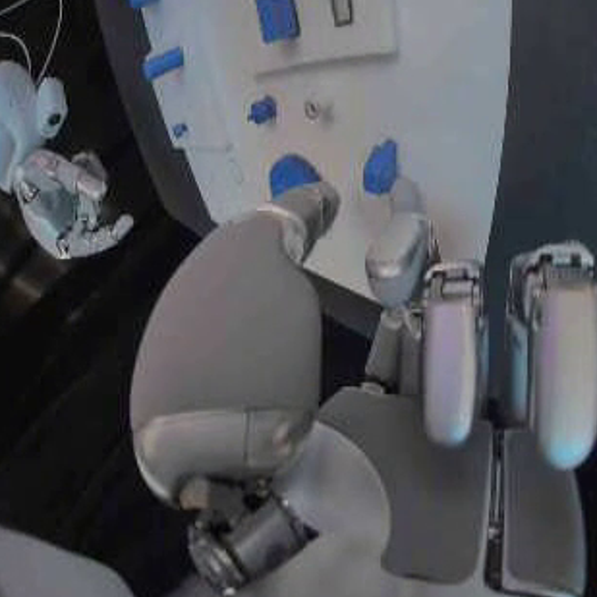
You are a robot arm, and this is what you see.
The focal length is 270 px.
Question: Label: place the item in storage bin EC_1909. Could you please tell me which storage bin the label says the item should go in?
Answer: The label says the item should go in storage bin EC_1909.

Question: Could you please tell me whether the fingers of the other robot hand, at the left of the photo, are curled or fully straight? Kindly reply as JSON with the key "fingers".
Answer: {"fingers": "curled"}

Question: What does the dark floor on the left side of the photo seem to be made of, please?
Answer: It seems to be made of dark wood or a wood-like material.

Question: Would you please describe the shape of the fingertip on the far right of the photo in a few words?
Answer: Long with a rounded end

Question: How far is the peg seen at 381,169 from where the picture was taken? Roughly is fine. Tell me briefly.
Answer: 125 millimetres from the camera.

